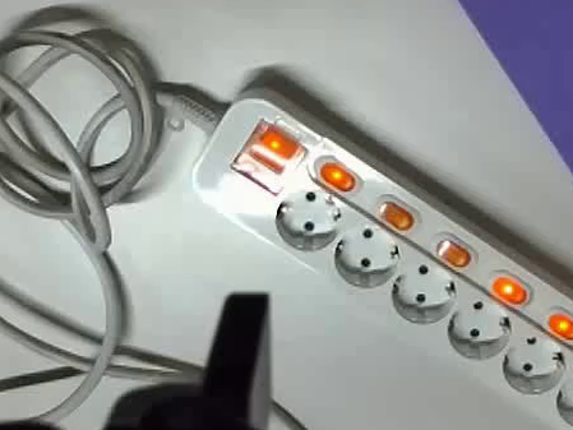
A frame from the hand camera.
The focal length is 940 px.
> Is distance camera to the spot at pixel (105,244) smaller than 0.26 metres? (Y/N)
N
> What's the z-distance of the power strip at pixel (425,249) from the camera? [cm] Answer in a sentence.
Along the camera's viewing axis, the power strip at pixel (425,249) is 55.9 centimetres out.
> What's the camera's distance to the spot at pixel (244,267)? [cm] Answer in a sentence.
Relative to the camera, the spot at pixel (244,267) sits at a depth of 61.1 centimetres.
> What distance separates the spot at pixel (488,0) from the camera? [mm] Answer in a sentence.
In this image, the depth of the spot at pixel (488,0) is roughly 545 millimetres.
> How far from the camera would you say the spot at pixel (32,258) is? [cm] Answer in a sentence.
From the lens, the spot at pixel (32,258) is about 61.9 centimetres away.
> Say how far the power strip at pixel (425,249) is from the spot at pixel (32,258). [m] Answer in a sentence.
The 3D distance between the power strip at pixel (425,249) and the spot at pixel (32,258) comes to 0.255 metres.
